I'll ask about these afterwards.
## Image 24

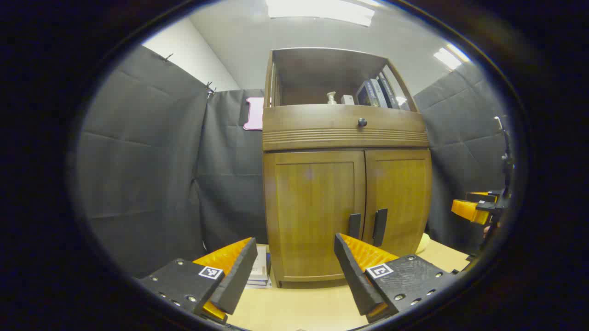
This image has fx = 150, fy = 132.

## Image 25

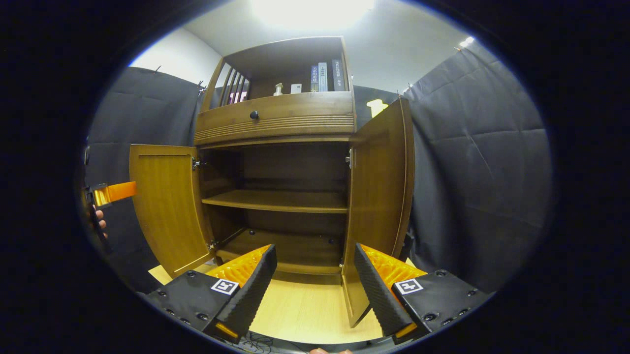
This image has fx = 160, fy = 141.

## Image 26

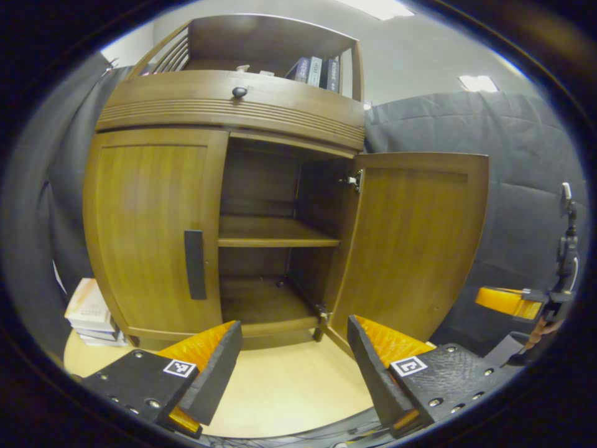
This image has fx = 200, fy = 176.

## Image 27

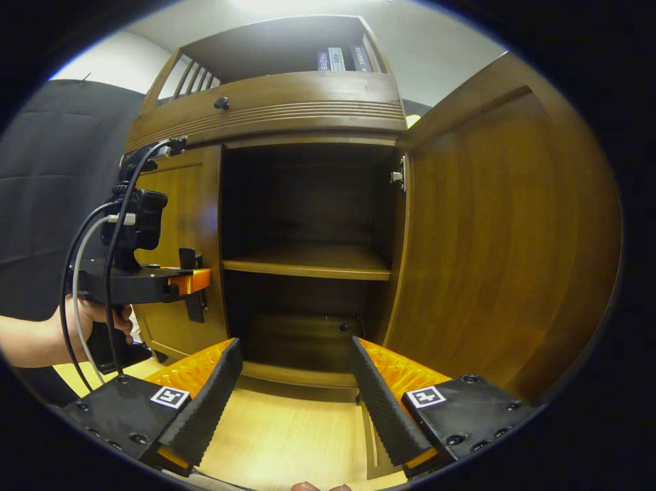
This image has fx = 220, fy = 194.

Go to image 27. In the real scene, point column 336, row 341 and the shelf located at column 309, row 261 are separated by 33.8 cm, point to point.
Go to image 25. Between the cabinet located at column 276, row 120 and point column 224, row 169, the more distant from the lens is point column 224, row 169.
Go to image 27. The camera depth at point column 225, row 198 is 32.4 cm.
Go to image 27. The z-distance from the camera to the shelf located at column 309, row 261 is 35.8 cm.
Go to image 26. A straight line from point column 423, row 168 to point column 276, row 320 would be 59.0 cm long.
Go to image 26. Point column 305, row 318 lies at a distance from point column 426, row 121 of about 118.3 cm.
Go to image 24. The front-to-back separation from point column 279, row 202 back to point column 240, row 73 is 133.7 cm.
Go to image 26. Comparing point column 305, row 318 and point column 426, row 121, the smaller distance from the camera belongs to point column 305, row 318.
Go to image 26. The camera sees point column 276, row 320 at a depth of 54.7 cm.
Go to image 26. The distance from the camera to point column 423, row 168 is 27.9 cm.
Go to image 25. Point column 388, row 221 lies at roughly 17.0 cm from the camera.
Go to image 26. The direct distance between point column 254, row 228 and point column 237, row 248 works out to 30.4 cm.
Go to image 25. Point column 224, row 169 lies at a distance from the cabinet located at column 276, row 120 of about 40.2 cm.
